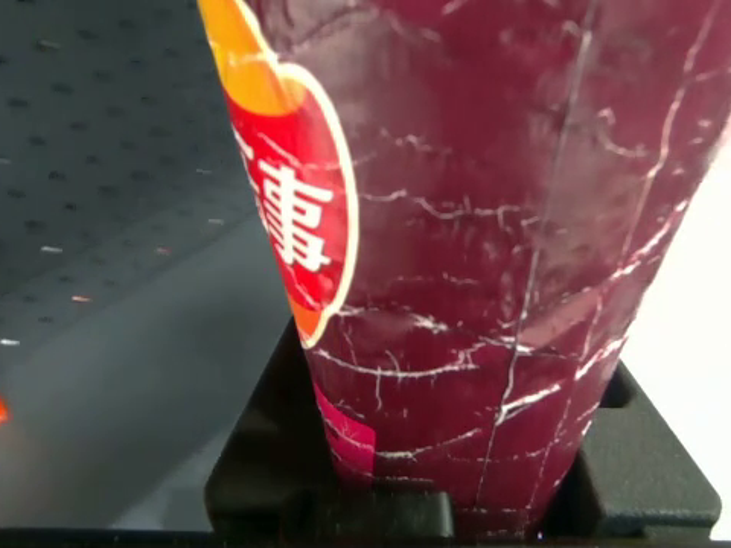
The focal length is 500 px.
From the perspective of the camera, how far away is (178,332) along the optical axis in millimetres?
369

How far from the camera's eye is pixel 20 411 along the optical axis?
0.31 metres

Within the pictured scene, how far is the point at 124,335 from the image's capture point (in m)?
0.36

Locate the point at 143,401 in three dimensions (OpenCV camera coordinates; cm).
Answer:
(-14.3, 8.3, 32.8)

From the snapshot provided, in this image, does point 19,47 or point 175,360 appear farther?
point 175,360

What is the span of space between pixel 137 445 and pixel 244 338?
99mm

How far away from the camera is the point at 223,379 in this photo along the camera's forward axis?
34.5 cm

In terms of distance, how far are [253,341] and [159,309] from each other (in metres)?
0.08

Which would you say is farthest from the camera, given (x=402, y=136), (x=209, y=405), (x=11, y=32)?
(x=209, y=405)

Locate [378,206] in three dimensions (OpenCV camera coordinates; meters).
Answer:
(0.001, -0.006, 0.043)

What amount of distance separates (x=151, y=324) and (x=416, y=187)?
370mm

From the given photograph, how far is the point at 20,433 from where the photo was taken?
304mm

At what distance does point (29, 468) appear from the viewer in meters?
0.29

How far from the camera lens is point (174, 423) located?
0.32 meters

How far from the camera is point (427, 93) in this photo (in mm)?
37

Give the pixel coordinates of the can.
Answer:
(513, 229)

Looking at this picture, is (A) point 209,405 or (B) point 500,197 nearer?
(B) point 500,197
